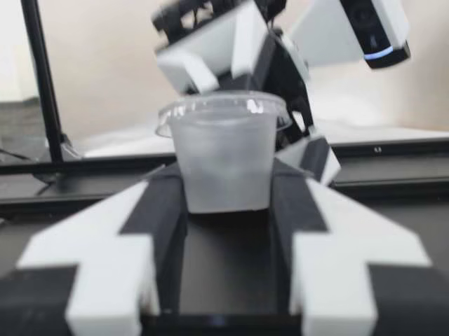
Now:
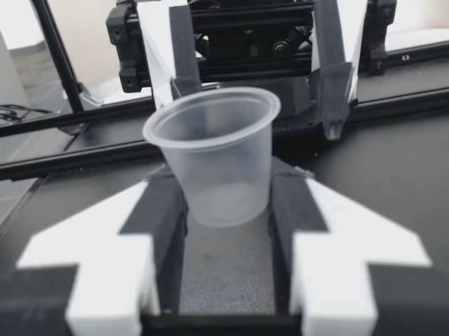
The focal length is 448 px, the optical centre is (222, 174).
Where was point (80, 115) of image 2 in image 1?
[58, 165]
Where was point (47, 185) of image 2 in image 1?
[13, 227]
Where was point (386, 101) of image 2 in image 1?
[358, 184]
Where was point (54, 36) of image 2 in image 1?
[47, 85]
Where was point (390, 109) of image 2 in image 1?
[361, 192]
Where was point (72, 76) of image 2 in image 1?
[57, 126]
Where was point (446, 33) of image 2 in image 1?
[415, 134]
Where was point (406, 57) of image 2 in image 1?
[378, 149]
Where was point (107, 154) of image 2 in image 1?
[80, 203]
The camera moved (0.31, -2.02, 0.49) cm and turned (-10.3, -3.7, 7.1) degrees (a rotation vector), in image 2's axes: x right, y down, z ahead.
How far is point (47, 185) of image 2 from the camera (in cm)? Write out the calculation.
In image 1: (13, 227)
Lens distortion: small
With the camera's turn undone = (13, 227) rotated by (10.3, 3.7, -7.1) degrees = (52, 169)
Parallax in y = 169 − 185 = -16 px
Pixels from centre = 169 − 174 = -5 px
Depth = (focal length × move down − pixels from centre × move ahead) / parallax = (448 × (-2.02) − (-5) × 0.49) / (-16) = (-904.96 − (-2.45)) / (-16) = -902.51 / (-16) = 56.4 cm
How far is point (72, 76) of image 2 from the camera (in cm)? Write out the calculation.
In image 1: (57, 126)
Lens distortion: small
With the camera's turn undone = (57, 126) rotated by (10.3, 3.7, -7.1) degrees = (75, 64)
Parallax in y = 64 − 76 = -12 px
Pixels from centre = 64 − 174 = -110 px
Depth = (focal length × move down − pixels from centre × move ahead) / parallax = (448 × (-2.02) − (-110) × 0.49) / (-12) = (-904.96 − (-53.9)) / (-12) = -851.06 / (-12) = 70.9 cm
